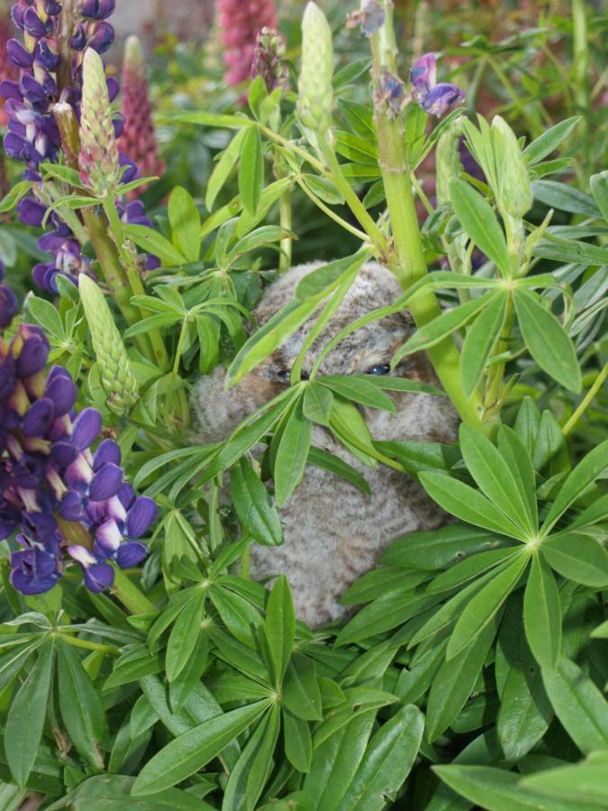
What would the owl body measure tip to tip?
22.9 centimetres

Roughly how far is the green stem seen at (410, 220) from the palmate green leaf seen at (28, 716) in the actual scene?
32.3 centimetres

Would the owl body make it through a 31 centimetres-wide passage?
Yes

